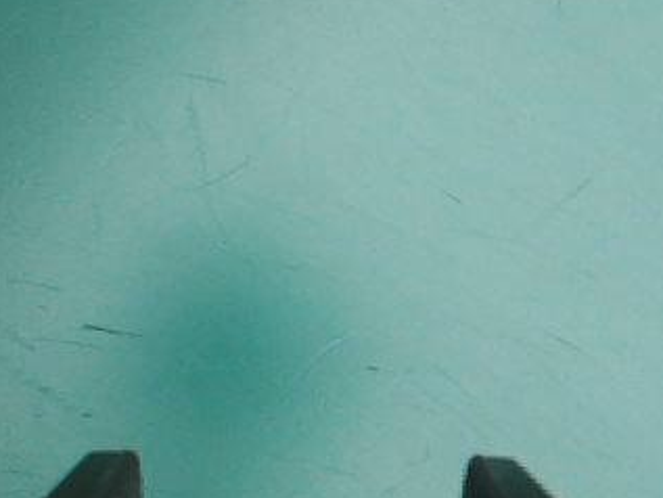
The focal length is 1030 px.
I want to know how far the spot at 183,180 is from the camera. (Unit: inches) It's 11.4 inches away.
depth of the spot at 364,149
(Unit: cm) Roughly 29.7 centimeters.
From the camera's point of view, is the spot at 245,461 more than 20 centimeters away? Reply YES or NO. YES
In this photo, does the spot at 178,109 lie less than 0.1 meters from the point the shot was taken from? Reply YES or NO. NO
